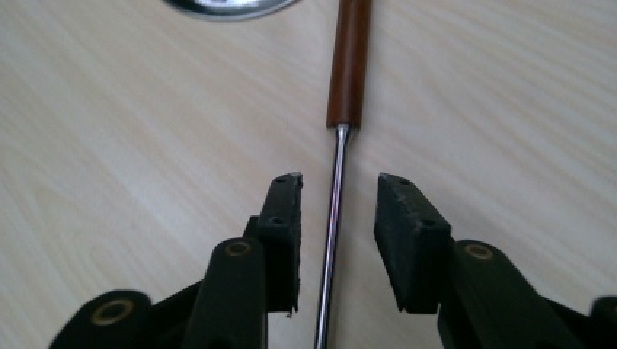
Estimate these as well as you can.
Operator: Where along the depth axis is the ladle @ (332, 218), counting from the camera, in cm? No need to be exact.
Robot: It's 15 centimetres away.
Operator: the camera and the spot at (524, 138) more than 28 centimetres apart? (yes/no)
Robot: no
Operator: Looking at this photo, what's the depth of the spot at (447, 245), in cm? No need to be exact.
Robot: It's 7 centimetres away.
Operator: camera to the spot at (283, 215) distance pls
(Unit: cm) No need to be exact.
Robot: Roughly 8 centimetres from the viewpoint.
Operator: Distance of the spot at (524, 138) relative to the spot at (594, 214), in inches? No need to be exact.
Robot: roughly 2 inches
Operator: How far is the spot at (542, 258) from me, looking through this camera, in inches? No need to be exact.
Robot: The camera is 6 inches from the spot at (542, 258).
